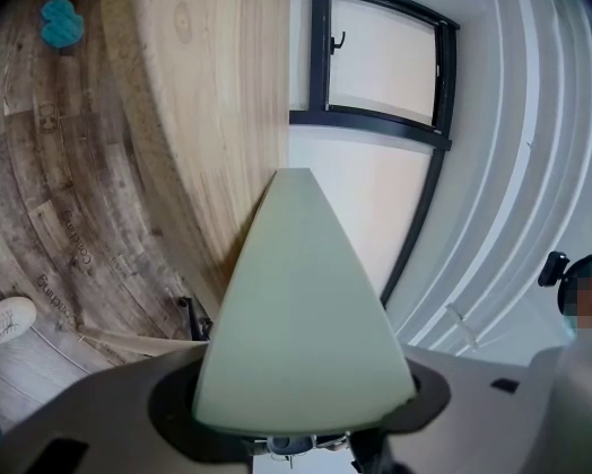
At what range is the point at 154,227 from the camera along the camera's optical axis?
747 millimetres

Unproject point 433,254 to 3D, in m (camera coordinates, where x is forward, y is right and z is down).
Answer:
(0.983, 0.947, 0.100)

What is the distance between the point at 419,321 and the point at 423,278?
0.526 m

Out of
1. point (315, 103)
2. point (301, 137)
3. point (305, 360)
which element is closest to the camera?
point (305, 360)

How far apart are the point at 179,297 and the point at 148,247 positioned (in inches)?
14.85

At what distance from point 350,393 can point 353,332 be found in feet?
0.087

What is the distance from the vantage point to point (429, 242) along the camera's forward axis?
102.7 centimetres

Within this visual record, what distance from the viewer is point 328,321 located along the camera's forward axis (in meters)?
0.073

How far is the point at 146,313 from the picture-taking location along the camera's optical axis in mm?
614

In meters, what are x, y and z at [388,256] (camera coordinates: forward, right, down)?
(1.314, 0.771, 0.154)

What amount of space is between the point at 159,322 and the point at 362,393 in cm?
105.4

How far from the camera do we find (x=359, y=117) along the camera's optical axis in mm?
774

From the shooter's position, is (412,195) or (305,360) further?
(412,195)

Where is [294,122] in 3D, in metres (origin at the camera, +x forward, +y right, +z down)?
(0.798, -0.011, -0.586)

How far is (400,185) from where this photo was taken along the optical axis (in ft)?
3.374

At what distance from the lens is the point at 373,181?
40.20 inches

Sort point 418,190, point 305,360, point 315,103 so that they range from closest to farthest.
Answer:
point 305,360 → point 315,103 → point 418,190

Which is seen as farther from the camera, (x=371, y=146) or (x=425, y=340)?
(x=425, y=340)

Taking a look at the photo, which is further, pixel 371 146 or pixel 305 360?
pixel 371 146

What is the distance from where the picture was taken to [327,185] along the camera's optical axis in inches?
40.76

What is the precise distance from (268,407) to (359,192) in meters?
1.154

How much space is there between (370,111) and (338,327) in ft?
3.544

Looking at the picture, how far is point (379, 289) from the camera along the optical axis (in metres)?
1.501
